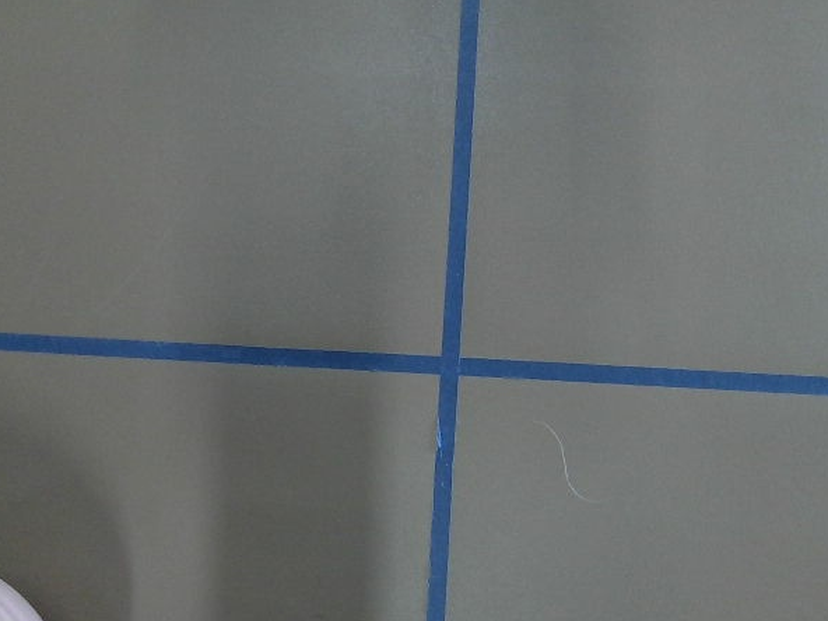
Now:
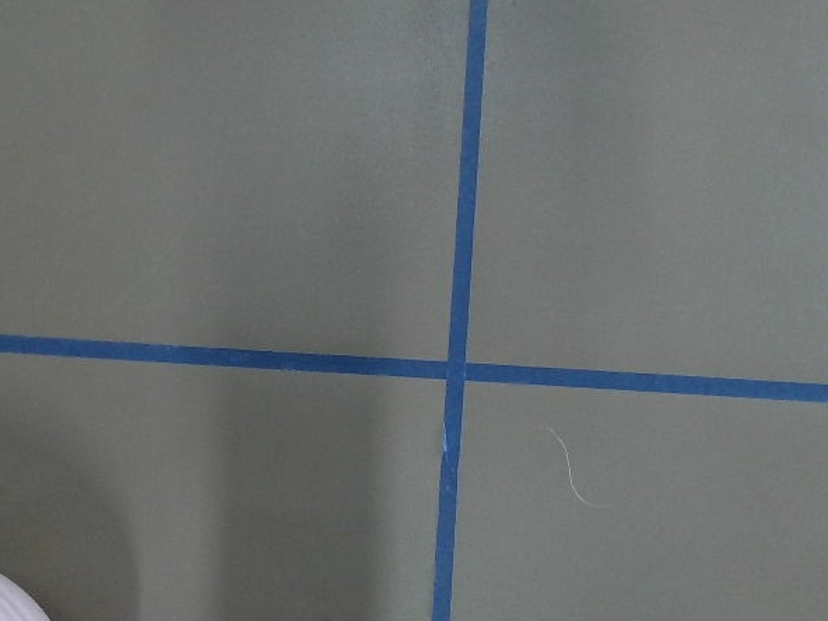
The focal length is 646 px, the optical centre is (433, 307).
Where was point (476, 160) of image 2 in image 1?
[469, 152]
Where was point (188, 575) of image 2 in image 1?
[181, 573]
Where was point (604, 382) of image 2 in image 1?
[600, 376]
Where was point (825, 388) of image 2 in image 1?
[824, 380]
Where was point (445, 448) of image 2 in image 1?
[439, 444]
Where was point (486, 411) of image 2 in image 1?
[480, 407]
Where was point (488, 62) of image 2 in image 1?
[481, 53]
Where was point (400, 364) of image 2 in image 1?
[394, 359]
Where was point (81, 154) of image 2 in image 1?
[70, 149]
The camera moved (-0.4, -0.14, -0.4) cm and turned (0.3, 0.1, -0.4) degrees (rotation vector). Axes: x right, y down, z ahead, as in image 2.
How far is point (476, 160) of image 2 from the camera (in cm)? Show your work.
In image 1: (469, 152)
Lens distortion: small
Corrected for the turn = (469, 152) rotated by (-0.3, -0.1, 0.4) degrees = (469, 156)
Disparity in x = 469 - 476 = -7 px, too small to triangulate
Depth ≈ 36.6 cm
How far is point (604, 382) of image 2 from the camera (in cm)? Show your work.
In image 1: (600, 376)
Lens distortion: small
Corrected for the turn = (600, 376) rotated by (-0.3, -0.1, 0.4) degrees = (598, 381)
Disparity in x = 598 - 604 = -6 px, too small to triangulate
Depth ≈ 35.6 cm
